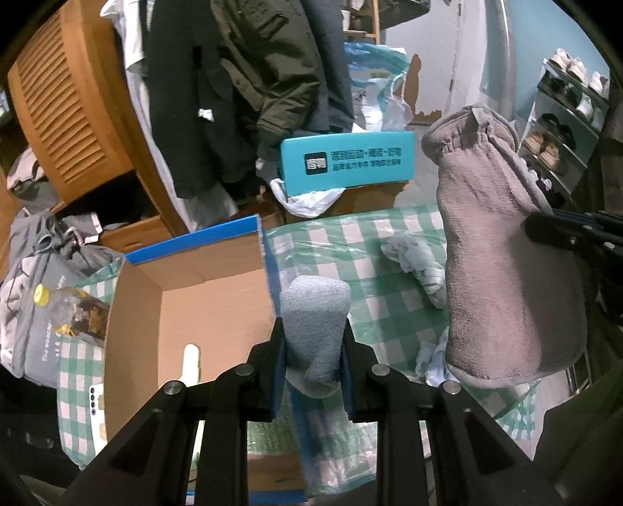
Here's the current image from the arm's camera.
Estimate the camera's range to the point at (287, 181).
0.520 m
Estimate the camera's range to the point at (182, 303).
0.350 m
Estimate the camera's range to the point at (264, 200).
0.822 m
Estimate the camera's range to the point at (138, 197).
0.894 m
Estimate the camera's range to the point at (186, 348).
0.296 m
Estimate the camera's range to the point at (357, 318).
0.323 m
